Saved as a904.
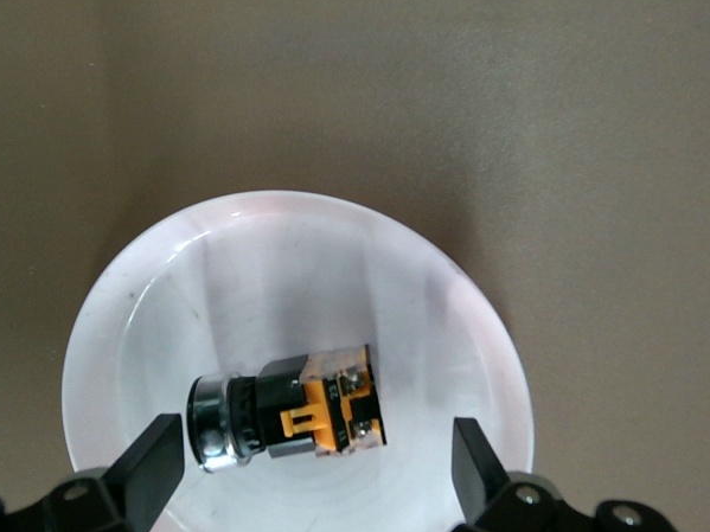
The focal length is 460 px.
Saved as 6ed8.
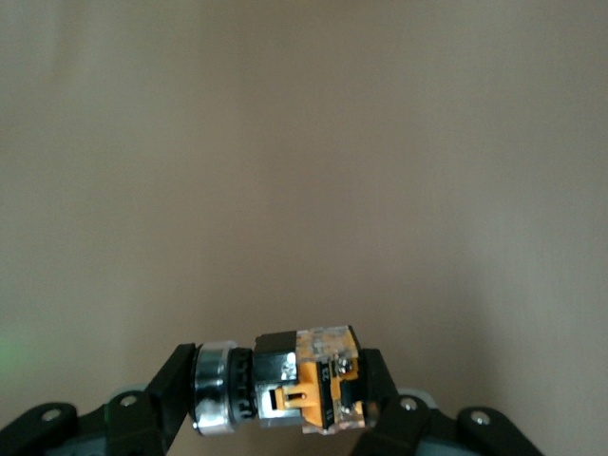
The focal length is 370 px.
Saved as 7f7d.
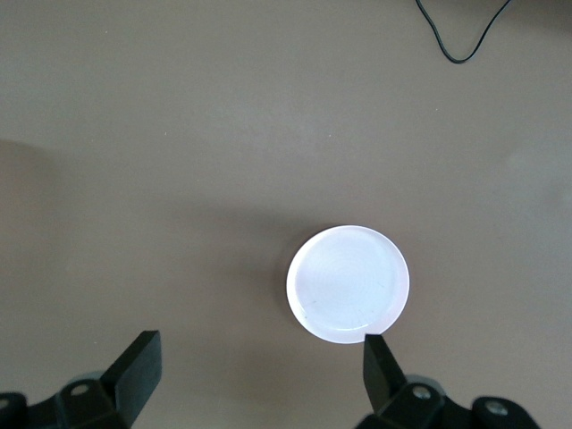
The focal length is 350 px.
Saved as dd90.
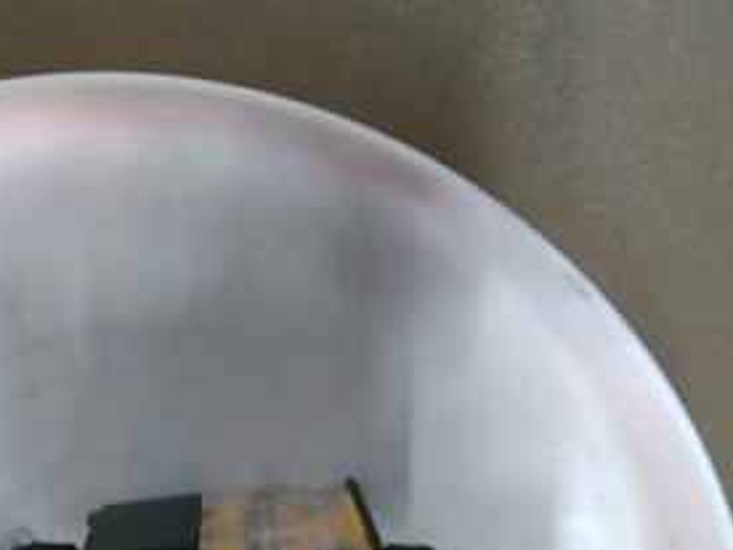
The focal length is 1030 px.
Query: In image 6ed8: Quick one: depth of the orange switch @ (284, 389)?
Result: Around 5.0 in.
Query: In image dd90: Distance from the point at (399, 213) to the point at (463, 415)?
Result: 1.3 in
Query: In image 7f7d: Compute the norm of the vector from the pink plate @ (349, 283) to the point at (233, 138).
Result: roughly 11.0 in
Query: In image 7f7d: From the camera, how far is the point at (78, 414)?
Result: 3.8 in.
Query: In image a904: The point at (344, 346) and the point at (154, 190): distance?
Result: Roughly 4.0 in in a straight line.
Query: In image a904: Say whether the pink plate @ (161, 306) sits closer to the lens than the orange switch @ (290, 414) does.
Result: No.
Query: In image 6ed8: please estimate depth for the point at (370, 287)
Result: 10.1 in or so.
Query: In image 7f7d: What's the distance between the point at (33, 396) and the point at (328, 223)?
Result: Roughly 21.7 in.
